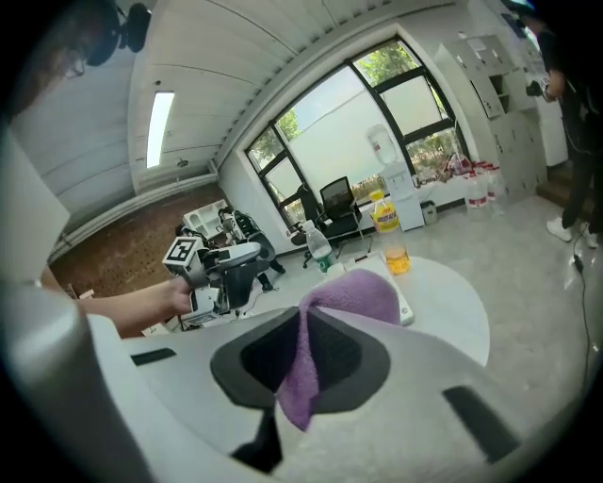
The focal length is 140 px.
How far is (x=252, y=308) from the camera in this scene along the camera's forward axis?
1871mm

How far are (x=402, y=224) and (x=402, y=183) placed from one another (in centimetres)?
52.4

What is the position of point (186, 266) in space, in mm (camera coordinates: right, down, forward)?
(-198, 49, 198)

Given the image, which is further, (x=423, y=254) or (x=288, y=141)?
(x=288, y=141)

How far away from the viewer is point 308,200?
7.261 ft

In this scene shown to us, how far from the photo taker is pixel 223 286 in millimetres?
232

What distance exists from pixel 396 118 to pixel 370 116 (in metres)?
0.377

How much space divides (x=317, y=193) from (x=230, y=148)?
2155 millimetres

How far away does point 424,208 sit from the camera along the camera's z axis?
1.425 metres

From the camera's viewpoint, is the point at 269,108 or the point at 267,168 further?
the point at 267,168

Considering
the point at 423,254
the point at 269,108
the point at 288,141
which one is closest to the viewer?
the point at 423,254

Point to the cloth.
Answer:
(354, 294)

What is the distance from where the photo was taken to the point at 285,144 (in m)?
2.397

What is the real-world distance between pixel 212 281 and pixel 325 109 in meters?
2.788

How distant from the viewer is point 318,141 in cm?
217.7

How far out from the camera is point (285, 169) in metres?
2.720

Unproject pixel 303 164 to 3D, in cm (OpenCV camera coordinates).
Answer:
(1.5, -136.7, 249.8)

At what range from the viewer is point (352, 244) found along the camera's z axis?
2123mm
